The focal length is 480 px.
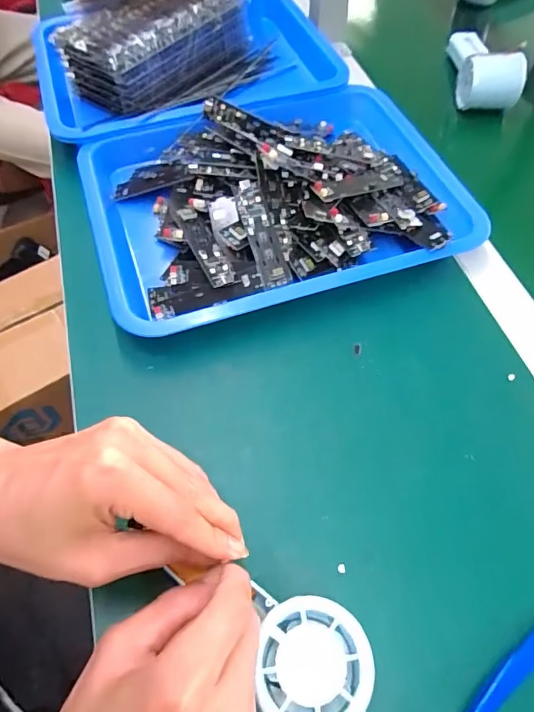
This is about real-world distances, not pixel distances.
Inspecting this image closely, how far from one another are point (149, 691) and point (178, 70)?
22.16 inches

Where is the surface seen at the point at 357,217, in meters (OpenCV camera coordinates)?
(0.080, -0.122, 0.420)

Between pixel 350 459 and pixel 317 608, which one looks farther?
pixel 350 459

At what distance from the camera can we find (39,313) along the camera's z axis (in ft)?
2.127

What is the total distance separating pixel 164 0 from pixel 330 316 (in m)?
0.440

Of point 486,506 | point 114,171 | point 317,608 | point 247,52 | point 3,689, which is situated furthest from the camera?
point 247,52

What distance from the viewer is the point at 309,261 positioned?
0.402 meters

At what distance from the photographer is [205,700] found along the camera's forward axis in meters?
0.178

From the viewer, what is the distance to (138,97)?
50.3 cm

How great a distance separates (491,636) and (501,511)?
80 millimetres

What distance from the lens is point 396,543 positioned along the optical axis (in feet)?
1.082

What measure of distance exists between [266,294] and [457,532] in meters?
0.220

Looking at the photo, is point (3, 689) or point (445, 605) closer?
point (445, 605)

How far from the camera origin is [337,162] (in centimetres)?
45.7

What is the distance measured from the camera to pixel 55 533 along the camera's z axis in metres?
0.211

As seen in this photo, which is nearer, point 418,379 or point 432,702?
point 432,702

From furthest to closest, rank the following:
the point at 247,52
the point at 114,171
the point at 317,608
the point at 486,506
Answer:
the point at 247,52, the point at 114,171, the point at 486,506, the point at 317,608

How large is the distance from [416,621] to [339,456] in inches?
4.63

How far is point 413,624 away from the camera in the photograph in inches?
11.75

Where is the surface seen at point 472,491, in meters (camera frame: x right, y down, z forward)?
(0.148, 0.097, 0.343)

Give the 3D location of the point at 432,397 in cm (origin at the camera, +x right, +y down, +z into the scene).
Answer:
(13.2, 3.3, 38.0)

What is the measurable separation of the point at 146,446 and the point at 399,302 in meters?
0.266

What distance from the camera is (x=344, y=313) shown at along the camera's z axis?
0.408 meters
